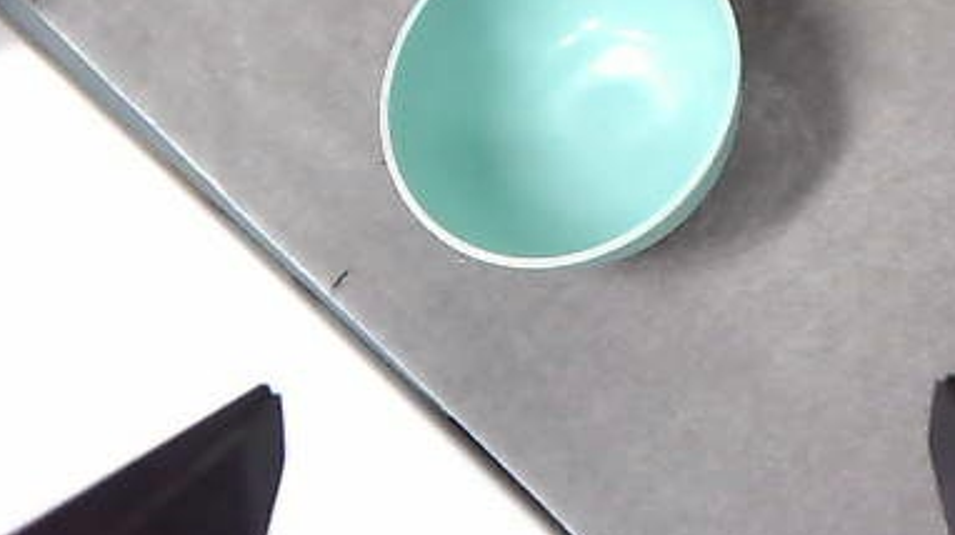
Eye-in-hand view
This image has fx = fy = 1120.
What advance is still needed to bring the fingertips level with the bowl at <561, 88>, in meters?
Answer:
0.280
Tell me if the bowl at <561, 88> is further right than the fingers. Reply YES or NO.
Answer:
NO.
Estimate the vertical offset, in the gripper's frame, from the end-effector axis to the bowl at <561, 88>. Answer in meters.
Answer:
down: 0.054
